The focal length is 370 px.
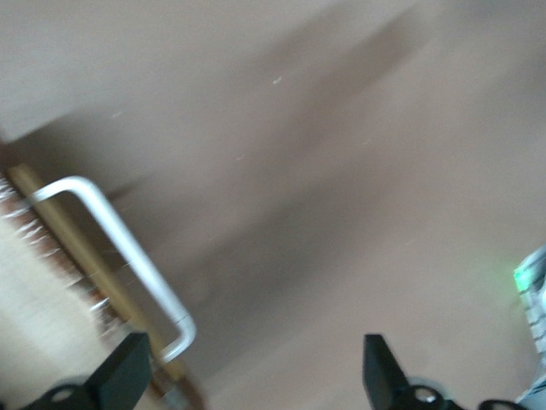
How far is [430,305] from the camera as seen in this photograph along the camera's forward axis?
587 millimetres

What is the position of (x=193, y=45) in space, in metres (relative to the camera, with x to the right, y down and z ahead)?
(-0.090, -0.180, 0.414)

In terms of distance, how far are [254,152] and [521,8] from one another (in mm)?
476

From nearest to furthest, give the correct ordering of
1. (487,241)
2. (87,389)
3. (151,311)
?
(87,389), (151,311), (487,241)

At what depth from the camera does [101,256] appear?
41.6 cm

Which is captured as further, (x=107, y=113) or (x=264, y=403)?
(x=264, y=403)

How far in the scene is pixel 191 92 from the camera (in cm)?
42.2

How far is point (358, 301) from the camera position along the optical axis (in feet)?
1.773

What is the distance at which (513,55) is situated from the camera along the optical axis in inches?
22.12

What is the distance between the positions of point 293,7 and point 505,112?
381 millimetres

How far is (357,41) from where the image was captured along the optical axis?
1.564 ft

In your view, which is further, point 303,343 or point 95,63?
point 303,343

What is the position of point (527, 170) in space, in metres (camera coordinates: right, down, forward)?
(0.435, -0.059, 0.610)

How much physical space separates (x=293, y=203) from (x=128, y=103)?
0.756 ft

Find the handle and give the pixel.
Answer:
[133,252]

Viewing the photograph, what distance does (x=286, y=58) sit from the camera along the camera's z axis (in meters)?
0.450

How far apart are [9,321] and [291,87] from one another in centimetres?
38.6

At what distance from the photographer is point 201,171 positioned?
0.439 m
